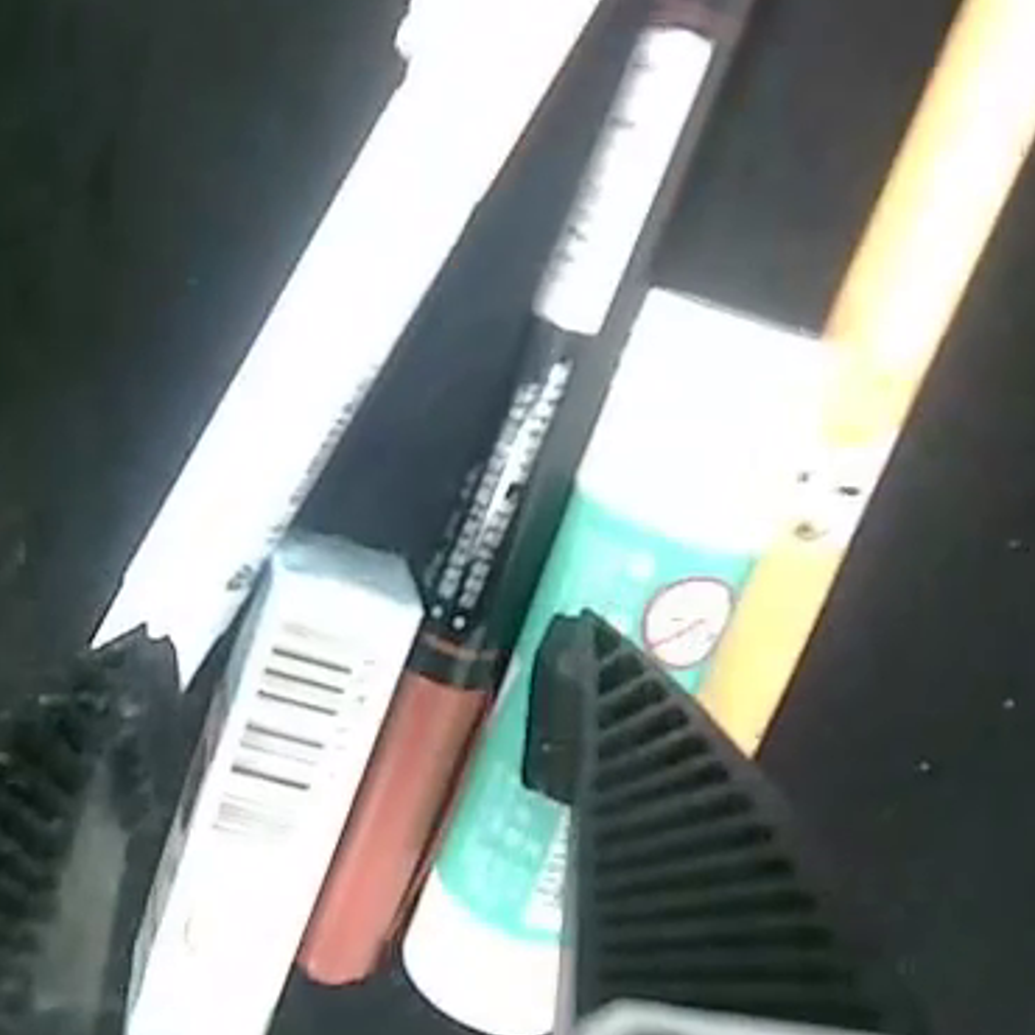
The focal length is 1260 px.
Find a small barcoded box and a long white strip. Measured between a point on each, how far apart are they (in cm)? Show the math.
Small barcoded box: pixel (267, 809), depth ≈ 13.7 cm
Long white strip: pixel (395, 264), depth ≈ 12.8 cm
Gap in the image plane ≈ 5.9 cm
Depth gap = 13.7 - 12.8 = 0.9 cm
Total distance = √(gap in the image plane² + depth gap²) = √(5.9² + 0.9²) = 6.0 cm
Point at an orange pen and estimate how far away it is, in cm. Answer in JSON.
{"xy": [952, 236], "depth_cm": 12.8}
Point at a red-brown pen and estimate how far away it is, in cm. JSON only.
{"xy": [532, 502], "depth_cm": 13.7}
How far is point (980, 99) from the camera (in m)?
0.12
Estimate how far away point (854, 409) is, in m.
0.13
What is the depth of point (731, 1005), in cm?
8.5
